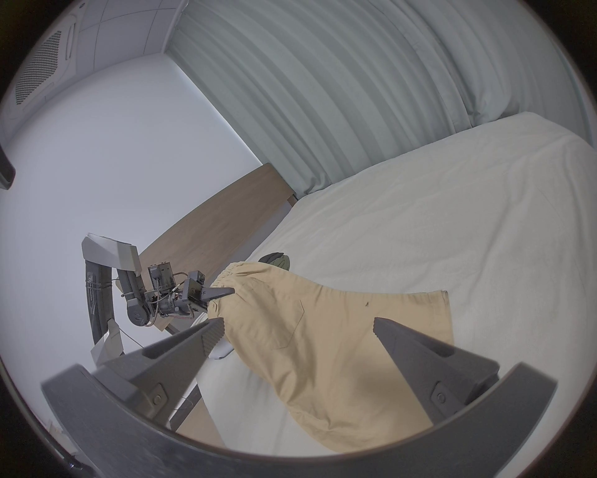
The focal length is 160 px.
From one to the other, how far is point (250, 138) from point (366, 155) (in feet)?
3.280

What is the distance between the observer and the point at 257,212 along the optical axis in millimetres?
1243

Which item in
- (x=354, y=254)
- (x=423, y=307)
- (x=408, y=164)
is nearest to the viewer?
(x=423, y=307)

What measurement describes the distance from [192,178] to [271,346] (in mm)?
1232

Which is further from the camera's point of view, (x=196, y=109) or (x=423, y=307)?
(x=196, y=109)

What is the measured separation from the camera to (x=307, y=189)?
141.9cm

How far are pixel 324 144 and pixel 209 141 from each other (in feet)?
3.167

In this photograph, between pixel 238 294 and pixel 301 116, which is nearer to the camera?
pixel 238 294

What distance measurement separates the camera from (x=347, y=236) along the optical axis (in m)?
0.534

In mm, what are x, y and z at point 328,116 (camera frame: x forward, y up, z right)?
(937, 846, 215)

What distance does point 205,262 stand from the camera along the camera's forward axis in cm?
92.0

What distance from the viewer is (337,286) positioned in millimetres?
390

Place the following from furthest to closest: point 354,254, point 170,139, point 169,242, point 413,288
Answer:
point 170,139 > point 169,242 > point 354,254 > point 413,288

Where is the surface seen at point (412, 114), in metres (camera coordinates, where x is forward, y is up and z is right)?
(0.693, 0.757, 0.700)

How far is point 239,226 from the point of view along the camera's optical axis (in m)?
1.125

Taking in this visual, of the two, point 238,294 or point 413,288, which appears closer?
point 413,288

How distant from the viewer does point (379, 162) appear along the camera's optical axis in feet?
3.321

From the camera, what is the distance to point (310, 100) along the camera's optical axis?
0.895 m

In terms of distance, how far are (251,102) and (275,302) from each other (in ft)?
4.900

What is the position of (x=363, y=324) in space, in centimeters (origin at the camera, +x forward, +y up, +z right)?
(24.3, -14.5, 11.1)

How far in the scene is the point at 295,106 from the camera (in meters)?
0.995

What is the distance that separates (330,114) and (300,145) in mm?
358

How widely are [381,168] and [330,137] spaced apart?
1.486 feet
